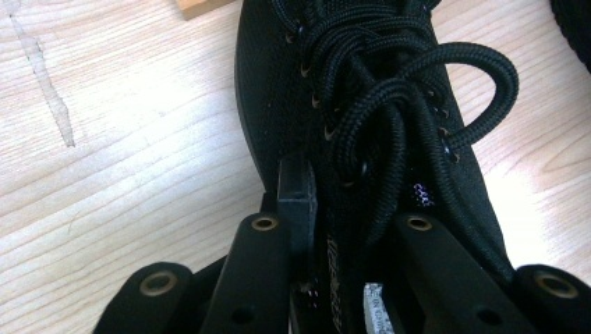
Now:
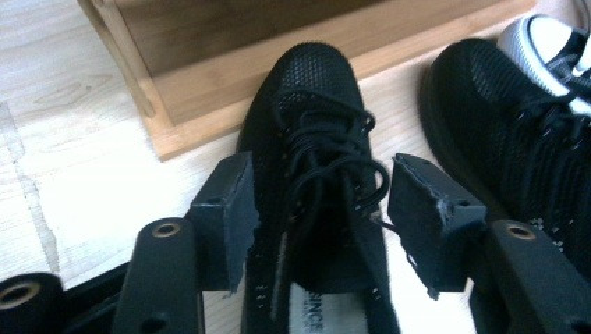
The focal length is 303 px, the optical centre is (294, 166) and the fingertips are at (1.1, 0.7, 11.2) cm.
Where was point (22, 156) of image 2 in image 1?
[19, 9]
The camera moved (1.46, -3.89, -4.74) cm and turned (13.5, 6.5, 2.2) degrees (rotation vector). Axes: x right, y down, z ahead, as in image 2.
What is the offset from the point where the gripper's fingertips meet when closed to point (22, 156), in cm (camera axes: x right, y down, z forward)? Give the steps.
Match in image 1: (19, 9)
Lens distortion: small
With the camera's turn undone = (19, 9) rotated by (-13.5, -6.5, -2.2) degrees = (-26, 90)
Parallax in y = 90 - 156 = -66 px
Pixels from centre = 90 - 166 = -76 px
Depth = (focal length * move down - pixels from centre * move ahead) / parallax = (303 * (-3.89) - (-76) * (-4.74)) / (-66) = (-1178.67 - 360.24) / (-66) = -1538.91 / (-66) = 23.3 cm
Right of the camera: about -21.1 cm
Down from the camera: about -0.8 cm
Offset = (right, down, depth) - fingertips = (-21.1, -0.8, 23.3) - (1.1, 0.7, 11.2) = (-22.2, -1.5, 12.1) cm
If I closed now, would that point be between the fingertips? no
